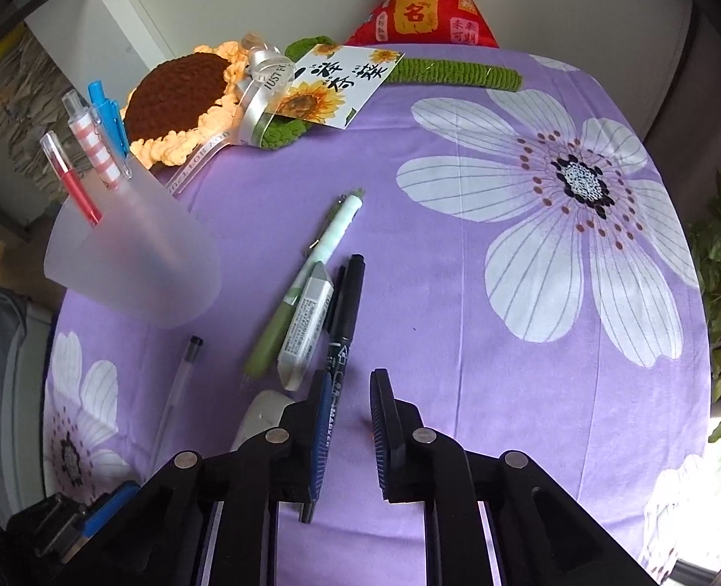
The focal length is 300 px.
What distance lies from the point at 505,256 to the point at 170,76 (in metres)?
0.31

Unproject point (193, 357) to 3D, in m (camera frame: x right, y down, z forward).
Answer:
(-0.100, 0.038, 0.158)

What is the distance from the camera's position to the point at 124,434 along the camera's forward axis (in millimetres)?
145

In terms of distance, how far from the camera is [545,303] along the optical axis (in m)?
0.14

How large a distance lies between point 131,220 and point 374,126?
17.7 cm

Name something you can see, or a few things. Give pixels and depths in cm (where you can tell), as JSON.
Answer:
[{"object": "eraser", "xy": [306, 323], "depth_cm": 14.1}, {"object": "red pouch", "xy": [422, 9]}, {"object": "crocheted sunflower", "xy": [179, 97], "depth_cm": 18.6}, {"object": "black marker", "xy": [342, 328], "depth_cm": 14.2}, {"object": "green crochet stem", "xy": [452, 73], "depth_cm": 19.9}, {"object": "sunflower card", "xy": [336, 82], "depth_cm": 19.4}]

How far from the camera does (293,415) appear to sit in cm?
9.0

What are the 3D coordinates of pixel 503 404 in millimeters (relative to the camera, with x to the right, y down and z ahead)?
(68, 52, 124)

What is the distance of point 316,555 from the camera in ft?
0.35

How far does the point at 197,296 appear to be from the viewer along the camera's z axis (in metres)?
0.16

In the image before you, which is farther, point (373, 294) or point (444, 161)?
point (444, 161)

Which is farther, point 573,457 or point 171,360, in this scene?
point 171,360

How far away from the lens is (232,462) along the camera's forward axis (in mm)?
67

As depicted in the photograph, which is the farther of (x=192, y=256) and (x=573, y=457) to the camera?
(x=192, y=256)

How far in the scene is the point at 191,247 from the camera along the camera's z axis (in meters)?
0.15

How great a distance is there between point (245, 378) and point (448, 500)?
125 millimetres

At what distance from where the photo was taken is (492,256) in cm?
15.3
